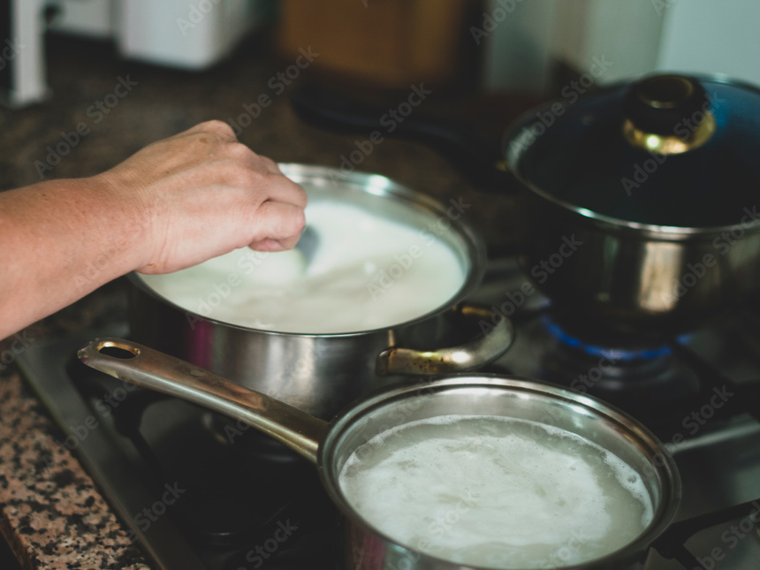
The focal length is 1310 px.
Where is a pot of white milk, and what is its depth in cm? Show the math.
Position in the image: (331, 297)
Edge pixels: (133, 331), (482, 273)
Span in the image = sqrt((482 - 133)^2 + (331 - 273)^2) = 354 px
Real span ≈ 21.8 cm
Depth = focal length * real span / span in the image = 1310 * 21.8 / 354 = 80.7 cm
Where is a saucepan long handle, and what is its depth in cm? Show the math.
Position in the image: (206, 391)
Edge pixels: (86, 345), (321, 437)
Span in the image = sqrt((321 - 86)^2 + (437 - 345)^2) = 252 px
Real span ≈ 13.1 cm
Depth = focal length * real span / span in the image = 1310 * 13.1 / 252 = 68.1 cm
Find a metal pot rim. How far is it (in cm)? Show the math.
Position in the image: (374, 189)
Edge pixels: (130, 279), (472, 229)
Span in the image = sqrt((472 - 130)^2 + (279 - 229)^2) = 346 px
Real span ≈ 23.7 cm
Depth = focal length * real span / span in the image = 1310 * 23.7 / 346 = 89.7 cm
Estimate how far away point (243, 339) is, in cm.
71.1
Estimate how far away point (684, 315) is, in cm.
80.4
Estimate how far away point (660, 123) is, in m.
0.798
